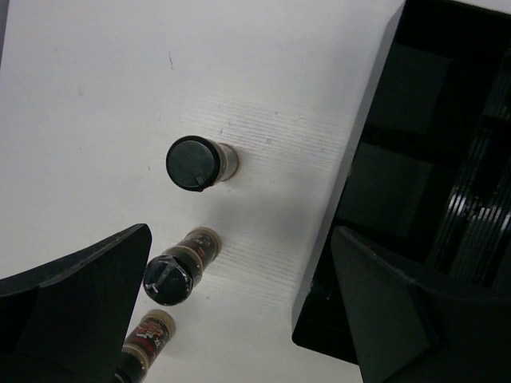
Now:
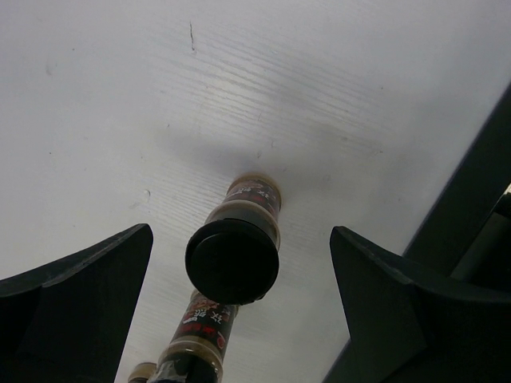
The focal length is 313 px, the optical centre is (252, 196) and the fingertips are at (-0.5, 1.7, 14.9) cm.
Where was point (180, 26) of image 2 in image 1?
[163, 55]
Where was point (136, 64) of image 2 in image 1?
[136, 82]
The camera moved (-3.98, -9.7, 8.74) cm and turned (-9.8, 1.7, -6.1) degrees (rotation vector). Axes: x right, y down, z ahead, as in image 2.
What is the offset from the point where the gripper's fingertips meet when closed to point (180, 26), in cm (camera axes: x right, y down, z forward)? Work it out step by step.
Same point in image 1: (163, 55)
Lens distortion: small
Corrected for the turn = (163, 55) rotated by (9.8, -1.7, 6.1) degrees = (163, -28)
Parallax in y = -28 - 26 = -54 px
Pixels from centre = -28 - 196 = -224 px
Depth = (focal length × move down - pixels from centre × move ahead) / parallax = (313 × (-9.7) - (-224) × 8.74) / (-54) = (-3036.1 - (-1957.76)) / (-54) = -1078.34 / (-54) = 20.0 cm
Right of the camera = (x - centre x) × depth / focal length = (180 - 252) × 20.0 / 313 = -4.6 cm
Down from the camera = (y - centre y) × depth / focal length = (26 - 196) × 20.0 / 313 = -10.9 cm
From the fingertips = (right, down, depth) - fingertips = (-4.6, -10.9, 20.0) - (-0.5, 1.7, 14.9) = (-4.1, -12.6, 5.1) cm
Would the fingertips close on that exact spot? no
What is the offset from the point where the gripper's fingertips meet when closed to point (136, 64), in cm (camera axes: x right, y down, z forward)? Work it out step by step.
Same point in image 1: (136, 82)
Lens distortion: small
Corrected for the turn = (136, 82) rotated by (9.8, -1.7, 6.1) degrees = (132, 1)
Parallax in y = 1 - 64 = -63 px
Pixels from centre = 1 - 196 = -195 px
Depth = (focal length × move down - pixels from centre × move ahead) / parallax = (313 × (-9.7) - (-195) × 8.74) / (-63) = (-3036.1 - (-1704.3)) / (-63) = -1331.8 / (-63) = 21.1 cm
Right of the camera ≈ -7.9 cm
Down from the camera ≈ -9.0 cm
From the fingertips = (right, down, depth) - fingertips = (-7.9, -9.0, 21.1) - (-0.5, 1.7, 14.9) = (-7.4, -10.7, 6.2) cm
Would the fingertips close on that exact spot? no
